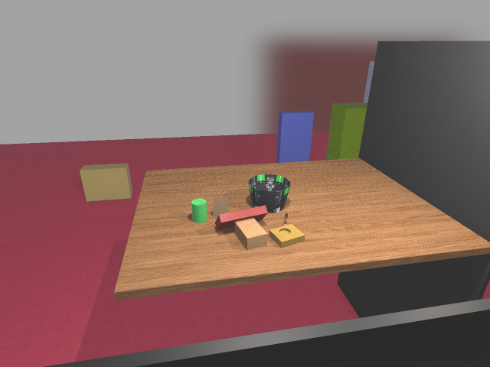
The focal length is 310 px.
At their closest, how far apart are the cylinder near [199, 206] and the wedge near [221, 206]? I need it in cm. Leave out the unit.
2.3
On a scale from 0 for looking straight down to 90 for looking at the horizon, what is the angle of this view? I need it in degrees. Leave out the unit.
66
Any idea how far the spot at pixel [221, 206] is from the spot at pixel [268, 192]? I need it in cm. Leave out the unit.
17.5
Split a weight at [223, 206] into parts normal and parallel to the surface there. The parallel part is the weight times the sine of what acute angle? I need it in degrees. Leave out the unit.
77
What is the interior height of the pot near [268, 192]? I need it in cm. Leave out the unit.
9.1
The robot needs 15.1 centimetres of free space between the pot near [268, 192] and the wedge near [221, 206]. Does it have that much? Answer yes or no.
No
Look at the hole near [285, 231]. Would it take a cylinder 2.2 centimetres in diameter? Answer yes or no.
Yes
